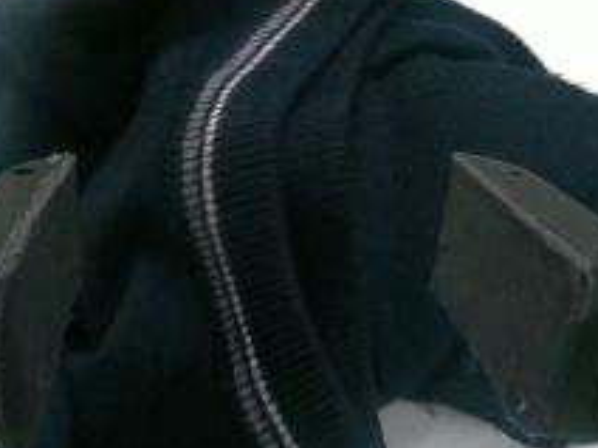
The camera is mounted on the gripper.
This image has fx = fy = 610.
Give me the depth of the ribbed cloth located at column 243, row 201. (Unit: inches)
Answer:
roughly 6.0 inches
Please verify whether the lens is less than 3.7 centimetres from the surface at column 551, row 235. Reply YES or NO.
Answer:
NO
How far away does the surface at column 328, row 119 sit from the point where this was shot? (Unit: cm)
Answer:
roughly 17.1 centimetres
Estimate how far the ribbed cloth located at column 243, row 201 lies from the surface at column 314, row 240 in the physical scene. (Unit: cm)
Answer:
roughly 2.2 centimetres
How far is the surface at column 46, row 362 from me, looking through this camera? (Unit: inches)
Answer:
roughly 3.6 inches
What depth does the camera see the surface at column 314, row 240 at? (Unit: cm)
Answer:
roughly 16.2 centimetres
